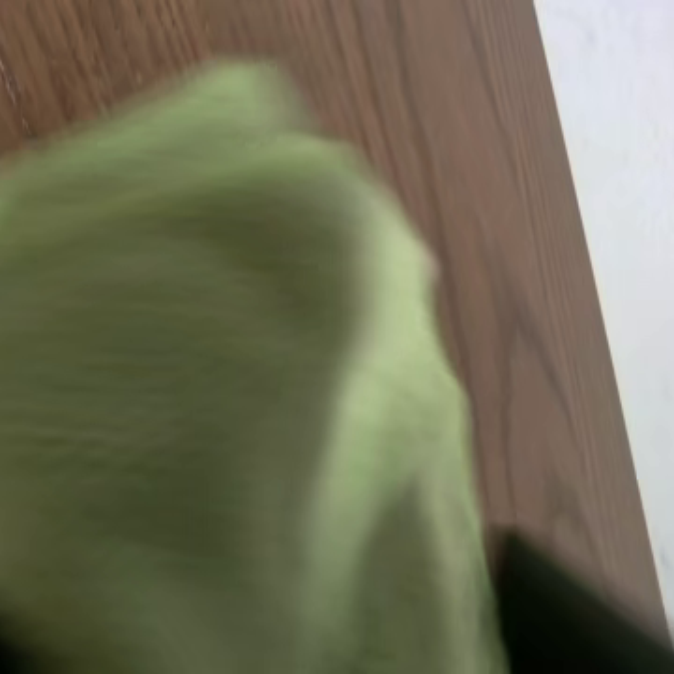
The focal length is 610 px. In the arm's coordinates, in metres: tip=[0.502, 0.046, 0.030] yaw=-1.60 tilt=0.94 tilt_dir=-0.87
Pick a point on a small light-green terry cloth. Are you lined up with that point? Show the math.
Small light-green terry cloth: at (130, 409)
Going straight down, the gripper lands at: (136, 518)
Error right in the image ≈ -0.013 m
Error up in the image ≈ 0.022 m
Image right, in the arm's axes = (cos(yaw), sin(yaw)) = (cos(-1.60), sin(-1.60)) = (-0.029, -1.000)
Image up, in the arm's axes = (-sin(yaw), cos(yaw)) = (1.000, -0.029)
Move = error right × image right + error up × image up = -0.013 × (-0.029, -1.000) + 0.022 × (1.000, -0.029) = (0.022, 0.012) m
New position = tip + move = (0.502, 0.046) + (0.022, 0.012) = (0.524, 0.058) m
Distance to move = √(0.022² + 0.012²) = 0.025 m
Lined up (within 0.02 m)? 0.025 ≥ 0.02, so no
